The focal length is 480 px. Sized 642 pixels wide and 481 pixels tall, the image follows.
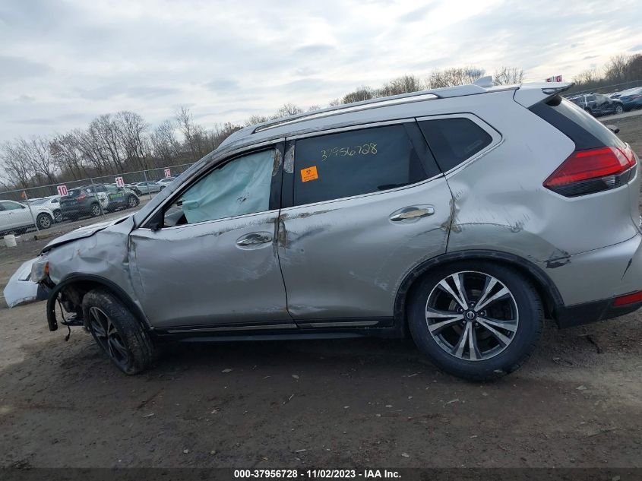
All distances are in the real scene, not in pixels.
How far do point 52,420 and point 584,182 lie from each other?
405 cm

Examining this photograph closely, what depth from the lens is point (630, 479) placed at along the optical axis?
2.17 metres

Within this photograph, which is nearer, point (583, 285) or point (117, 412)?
point (583, 285)

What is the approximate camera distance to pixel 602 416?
2656 millimetres

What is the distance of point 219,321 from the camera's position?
3654 mm

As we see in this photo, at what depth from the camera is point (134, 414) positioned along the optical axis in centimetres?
350

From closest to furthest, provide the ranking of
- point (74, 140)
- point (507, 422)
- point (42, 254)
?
1. point (507, 422)
2. point (42, 254)
3. point (74, 140)

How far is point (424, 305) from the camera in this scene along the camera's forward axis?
3.11 m

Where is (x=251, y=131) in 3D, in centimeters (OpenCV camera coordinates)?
(-54, -86, 375)

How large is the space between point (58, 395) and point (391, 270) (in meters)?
3.06

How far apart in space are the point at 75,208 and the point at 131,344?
67.7 feet

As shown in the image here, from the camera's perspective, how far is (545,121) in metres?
2.94

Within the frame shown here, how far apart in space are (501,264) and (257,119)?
194ft

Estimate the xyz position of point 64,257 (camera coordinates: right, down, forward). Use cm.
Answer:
(-221, 15, 410)

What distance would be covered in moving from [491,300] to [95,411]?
9.93 feet

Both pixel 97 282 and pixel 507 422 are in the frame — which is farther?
pixel 97 282

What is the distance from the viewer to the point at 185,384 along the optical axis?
12.6 feet

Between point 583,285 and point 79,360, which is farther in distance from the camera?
point 79,360

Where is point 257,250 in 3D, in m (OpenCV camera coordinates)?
(-0.45, 0.07, 3.36)

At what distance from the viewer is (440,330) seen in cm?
313

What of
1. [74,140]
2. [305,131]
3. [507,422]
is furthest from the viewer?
[74,140]

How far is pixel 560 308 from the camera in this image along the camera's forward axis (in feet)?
9.46

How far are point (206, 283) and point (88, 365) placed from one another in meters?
1.91
